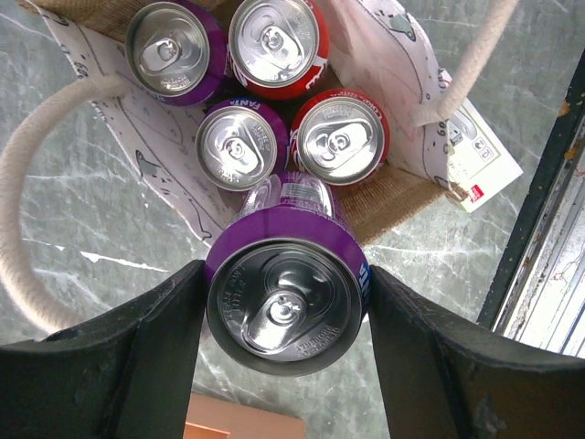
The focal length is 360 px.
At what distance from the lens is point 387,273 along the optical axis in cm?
13.1

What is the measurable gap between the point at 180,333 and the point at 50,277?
38.2 centimetres

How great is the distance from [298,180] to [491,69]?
0.250 metres

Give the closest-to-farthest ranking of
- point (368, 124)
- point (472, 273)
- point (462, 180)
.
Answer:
point (368, 124) → point (462, 180) → point (472, 273)

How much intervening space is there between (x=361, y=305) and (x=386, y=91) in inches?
6.31

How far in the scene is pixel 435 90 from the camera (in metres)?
0.181

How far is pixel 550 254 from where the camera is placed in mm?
346

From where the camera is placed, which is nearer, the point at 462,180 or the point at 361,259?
the point at 361,259

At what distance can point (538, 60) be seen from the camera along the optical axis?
30.2 cm

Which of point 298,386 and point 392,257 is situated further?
point 298,386

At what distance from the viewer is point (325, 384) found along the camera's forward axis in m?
0.409

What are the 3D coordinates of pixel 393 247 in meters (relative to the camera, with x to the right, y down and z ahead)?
(0.102, 0.025, 0.357)

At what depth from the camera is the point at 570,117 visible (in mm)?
326

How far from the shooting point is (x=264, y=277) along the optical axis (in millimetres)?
123

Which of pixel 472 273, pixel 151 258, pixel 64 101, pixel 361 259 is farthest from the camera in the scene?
pixel 151 258

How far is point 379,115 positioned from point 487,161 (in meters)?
0.133

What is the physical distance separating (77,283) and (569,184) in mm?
517

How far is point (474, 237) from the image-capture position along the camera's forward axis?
0.347 meters

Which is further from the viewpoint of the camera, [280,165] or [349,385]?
[349,385]

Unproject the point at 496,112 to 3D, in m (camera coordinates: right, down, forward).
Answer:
(0.183, -0.097, 0.316)

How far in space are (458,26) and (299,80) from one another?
178 mm

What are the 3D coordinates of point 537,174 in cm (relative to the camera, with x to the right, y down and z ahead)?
(23.3, -4.5, 33.5)

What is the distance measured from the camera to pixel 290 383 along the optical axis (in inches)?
16.28
